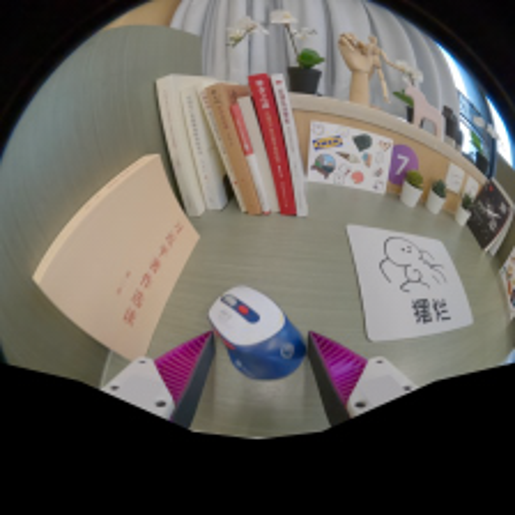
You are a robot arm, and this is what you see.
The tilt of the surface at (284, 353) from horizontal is 42 deg.
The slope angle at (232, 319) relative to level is 18 deg.
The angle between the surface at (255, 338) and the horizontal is 13 deg.
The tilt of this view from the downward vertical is 43 deg.
